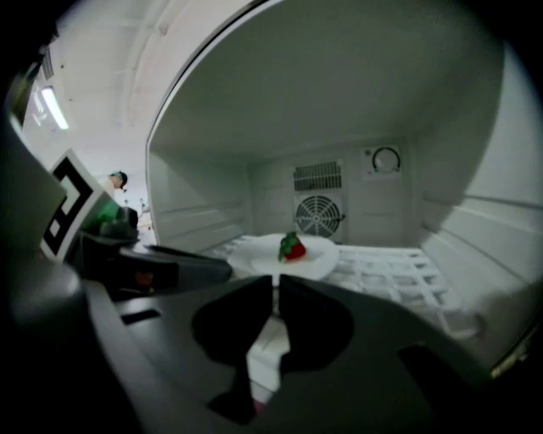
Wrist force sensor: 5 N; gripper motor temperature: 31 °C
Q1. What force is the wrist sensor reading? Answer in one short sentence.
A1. The wrist force sensor reads 5 N.

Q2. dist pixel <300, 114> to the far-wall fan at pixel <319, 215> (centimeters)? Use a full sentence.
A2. Pixel <300, 114> and the far-wall fan at pixel <319, 215> are 15.8 centimeters apart.

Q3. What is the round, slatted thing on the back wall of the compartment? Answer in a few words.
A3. A fan or vent cover

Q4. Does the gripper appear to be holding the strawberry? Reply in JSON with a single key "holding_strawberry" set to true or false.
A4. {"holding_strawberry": false}

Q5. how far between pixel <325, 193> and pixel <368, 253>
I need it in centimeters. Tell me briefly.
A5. Straight-line distance, pixel <325, 193> to pixel <368, 253>: 11.9 centimeters.

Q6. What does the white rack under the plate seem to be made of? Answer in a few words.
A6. Plastic or coated metal

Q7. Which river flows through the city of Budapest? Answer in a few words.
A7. The Danube

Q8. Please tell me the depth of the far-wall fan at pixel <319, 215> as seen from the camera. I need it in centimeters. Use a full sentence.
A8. In camera coordinates, the far-wall fan at pixel <319, 215> has a depth of 21.8 centimeters.

